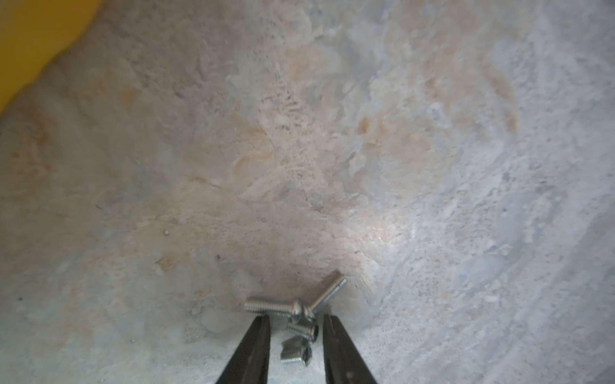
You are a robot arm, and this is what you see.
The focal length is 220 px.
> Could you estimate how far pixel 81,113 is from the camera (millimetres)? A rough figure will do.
68
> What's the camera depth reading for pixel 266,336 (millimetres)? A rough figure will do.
82
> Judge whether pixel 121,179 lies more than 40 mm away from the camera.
yes
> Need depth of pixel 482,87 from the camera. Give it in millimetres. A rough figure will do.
72
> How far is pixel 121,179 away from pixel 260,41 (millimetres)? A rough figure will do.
63
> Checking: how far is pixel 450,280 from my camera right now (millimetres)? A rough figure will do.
89
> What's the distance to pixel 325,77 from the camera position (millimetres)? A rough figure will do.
69
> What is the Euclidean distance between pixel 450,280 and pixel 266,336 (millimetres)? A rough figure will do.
77
